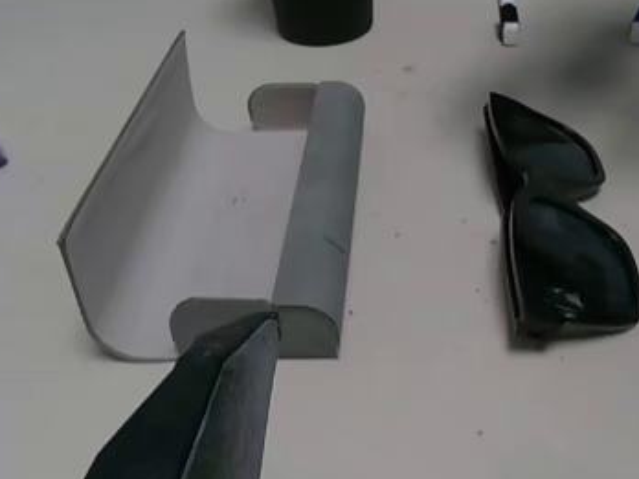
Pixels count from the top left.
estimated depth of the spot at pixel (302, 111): 35.0 cm.
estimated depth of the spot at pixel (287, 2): 42.2 cm.
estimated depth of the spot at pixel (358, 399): 23.1 cm.
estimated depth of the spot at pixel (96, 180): 25.1 cm.
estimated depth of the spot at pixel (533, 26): 43.0 cm.
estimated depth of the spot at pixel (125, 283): 26.7 cm.
